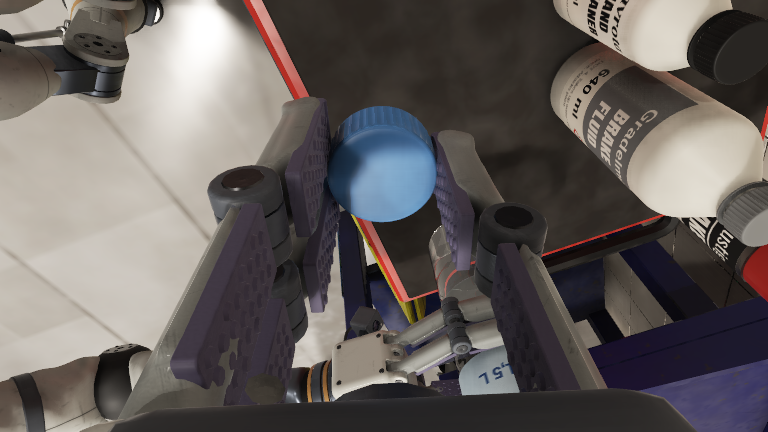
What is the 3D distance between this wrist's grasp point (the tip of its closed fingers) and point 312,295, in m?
0.04

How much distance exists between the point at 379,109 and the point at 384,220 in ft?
0.11

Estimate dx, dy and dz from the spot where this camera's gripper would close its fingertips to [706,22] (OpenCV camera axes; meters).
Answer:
(0.170, -0.093, 0.099)

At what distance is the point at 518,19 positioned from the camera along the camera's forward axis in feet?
1.21

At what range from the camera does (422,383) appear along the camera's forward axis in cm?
40.4

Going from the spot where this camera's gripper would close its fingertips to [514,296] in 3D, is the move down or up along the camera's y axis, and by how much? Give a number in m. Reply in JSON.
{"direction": "down", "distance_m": 0.024}

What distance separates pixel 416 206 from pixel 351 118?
0.03 m

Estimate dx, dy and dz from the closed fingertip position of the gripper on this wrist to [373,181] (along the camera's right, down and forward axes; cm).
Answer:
(-0.3, -0.2, 0.1)

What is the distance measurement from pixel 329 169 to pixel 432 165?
0.101 feet

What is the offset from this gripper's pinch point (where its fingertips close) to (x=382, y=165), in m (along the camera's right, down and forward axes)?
(0.000, -0.006, -0.002)

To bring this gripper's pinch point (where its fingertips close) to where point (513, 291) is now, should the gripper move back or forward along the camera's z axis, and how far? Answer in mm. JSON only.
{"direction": "back", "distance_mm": 48}

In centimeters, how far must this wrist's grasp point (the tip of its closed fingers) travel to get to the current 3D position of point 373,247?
39.0

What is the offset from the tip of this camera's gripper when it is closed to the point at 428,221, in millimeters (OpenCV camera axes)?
(50, 15, 361)

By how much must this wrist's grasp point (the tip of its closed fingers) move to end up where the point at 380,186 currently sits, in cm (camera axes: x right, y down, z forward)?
(-0.1, 0.0, 0.2)

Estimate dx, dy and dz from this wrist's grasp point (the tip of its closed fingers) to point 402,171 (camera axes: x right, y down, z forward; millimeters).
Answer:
(6, -5, 0)

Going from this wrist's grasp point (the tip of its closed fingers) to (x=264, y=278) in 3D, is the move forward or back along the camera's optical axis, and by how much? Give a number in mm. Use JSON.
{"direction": "back", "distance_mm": 48}

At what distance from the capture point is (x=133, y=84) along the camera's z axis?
116.3cm

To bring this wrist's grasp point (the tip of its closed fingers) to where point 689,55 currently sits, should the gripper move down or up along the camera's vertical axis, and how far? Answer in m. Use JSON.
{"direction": "up", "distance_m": 0.079}

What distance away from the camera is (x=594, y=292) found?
1.51m

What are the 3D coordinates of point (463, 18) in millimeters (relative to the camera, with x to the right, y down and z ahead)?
(65, -162, 362)
